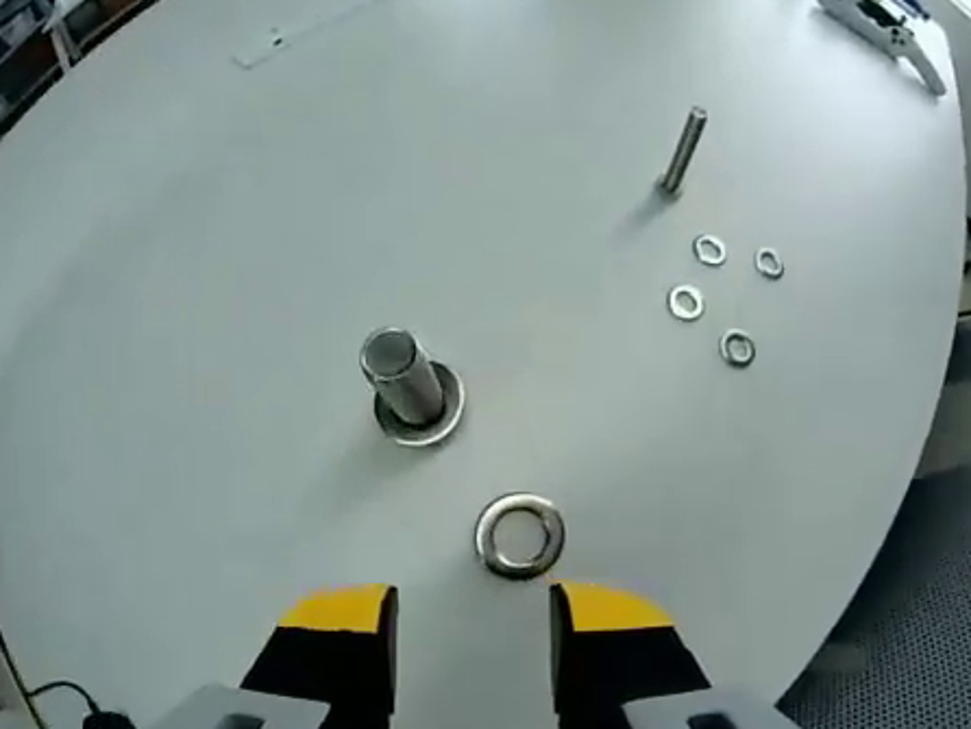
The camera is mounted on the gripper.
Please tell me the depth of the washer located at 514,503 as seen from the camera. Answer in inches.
7.2 inches or so.
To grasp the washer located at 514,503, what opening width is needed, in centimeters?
I'd put it at 3.6 centimeters.
